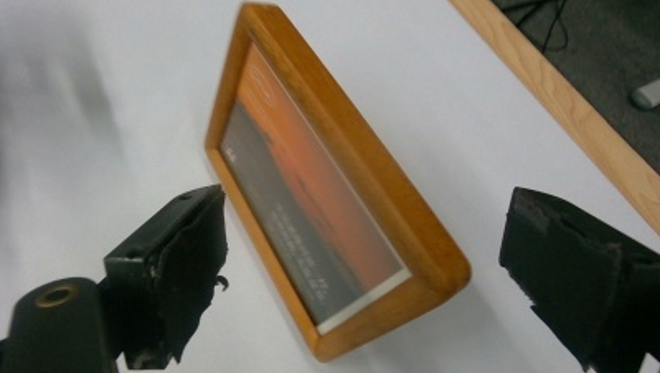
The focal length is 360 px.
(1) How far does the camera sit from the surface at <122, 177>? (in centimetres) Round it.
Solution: 26 cm
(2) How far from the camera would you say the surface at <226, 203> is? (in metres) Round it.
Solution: 0.26 m
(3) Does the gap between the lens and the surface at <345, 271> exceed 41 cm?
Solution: nope
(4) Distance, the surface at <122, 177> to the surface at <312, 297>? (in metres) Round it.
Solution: 0.17 m
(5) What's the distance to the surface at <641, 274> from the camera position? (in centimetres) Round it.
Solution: 6 cm
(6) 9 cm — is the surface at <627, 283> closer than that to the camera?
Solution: yep
